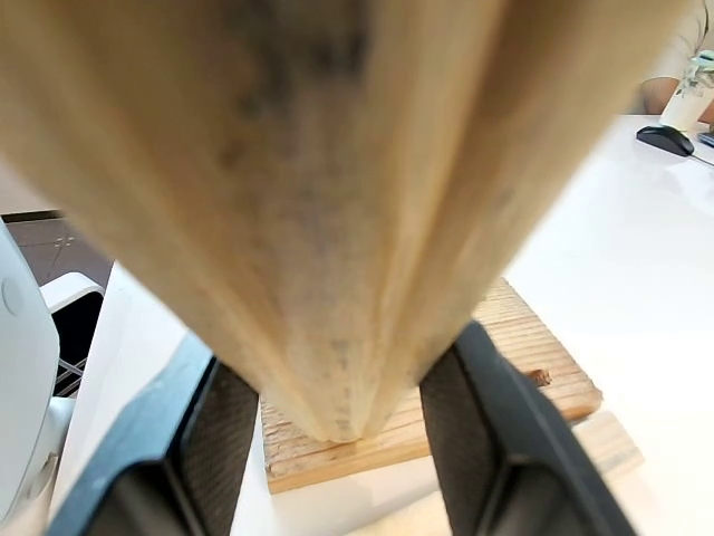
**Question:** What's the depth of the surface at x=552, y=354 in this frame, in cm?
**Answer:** about 23.5 cm

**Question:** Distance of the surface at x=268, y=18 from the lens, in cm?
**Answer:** about 2.8 cm

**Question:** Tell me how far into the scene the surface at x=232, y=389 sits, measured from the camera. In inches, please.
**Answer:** about 2.8 in

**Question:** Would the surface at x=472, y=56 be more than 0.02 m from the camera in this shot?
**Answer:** yes

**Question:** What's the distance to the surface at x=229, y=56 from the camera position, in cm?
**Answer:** about 3.0 cm

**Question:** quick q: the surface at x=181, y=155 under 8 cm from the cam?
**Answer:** yes

